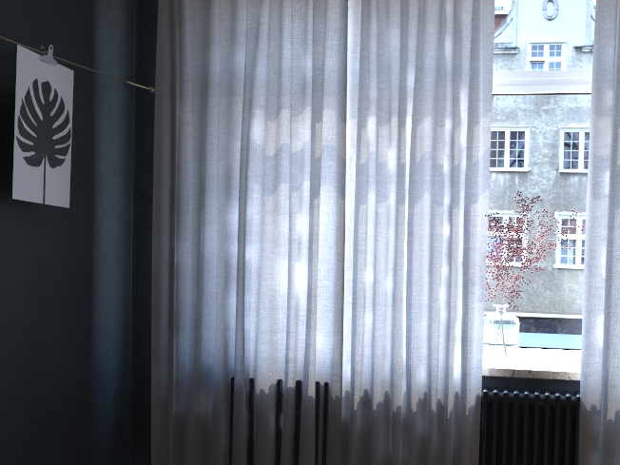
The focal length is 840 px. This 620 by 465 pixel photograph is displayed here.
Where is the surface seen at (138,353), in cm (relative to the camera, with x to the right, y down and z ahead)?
(-88, 62, 435)

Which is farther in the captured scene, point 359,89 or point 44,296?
point 359,89

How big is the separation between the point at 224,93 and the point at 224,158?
1.00ft

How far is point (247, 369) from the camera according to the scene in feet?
13.3

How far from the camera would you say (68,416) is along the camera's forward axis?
377 centimetres

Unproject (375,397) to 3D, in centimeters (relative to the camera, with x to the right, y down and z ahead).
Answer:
(30, 75, 382)

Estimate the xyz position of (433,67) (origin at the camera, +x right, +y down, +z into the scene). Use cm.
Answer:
(56, -74, 385)

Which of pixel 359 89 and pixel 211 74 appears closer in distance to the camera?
pixel 359 89

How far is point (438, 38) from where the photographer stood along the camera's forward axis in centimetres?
382

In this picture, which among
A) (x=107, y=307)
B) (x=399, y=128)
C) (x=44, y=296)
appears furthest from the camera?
(x=107, y=307)

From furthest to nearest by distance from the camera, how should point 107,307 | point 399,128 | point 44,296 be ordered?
point 107,307 > point 399,128 > point 44,296

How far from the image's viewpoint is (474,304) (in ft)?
12.3

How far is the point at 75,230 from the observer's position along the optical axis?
3830 mm

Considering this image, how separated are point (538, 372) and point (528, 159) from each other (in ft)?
3.43

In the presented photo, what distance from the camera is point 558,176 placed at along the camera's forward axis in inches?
160

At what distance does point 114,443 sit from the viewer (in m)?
4.19

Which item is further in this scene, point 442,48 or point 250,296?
point 250,296

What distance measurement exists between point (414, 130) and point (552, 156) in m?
0.76

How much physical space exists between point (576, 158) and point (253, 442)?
208 centimetres

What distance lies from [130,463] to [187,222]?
130 centimetres

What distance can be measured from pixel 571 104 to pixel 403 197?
39.1 inches

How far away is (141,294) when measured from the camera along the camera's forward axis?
4349mm

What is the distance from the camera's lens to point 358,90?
3.92m
